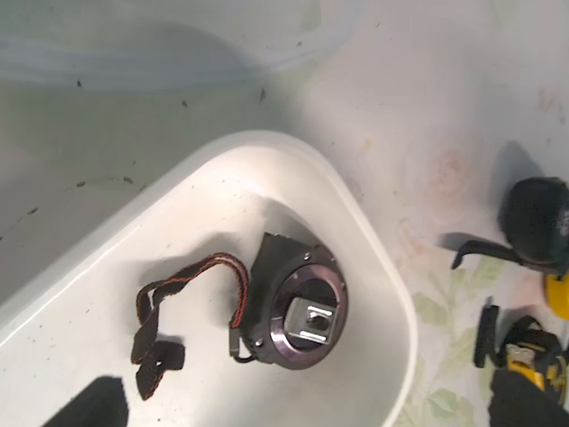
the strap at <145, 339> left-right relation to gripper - Left.
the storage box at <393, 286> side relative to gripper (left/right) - Right.
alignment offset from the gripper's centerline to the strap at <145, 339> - Left: 76 mm, then down: 65 mm.
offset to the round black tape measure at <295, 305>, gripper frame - Left: 6 mm, then down: 70 mm, then forward: 89 mm.
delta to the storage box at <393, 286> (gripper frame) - Right: 46 mm, then down: 58 mm, then forward: 90 mm.
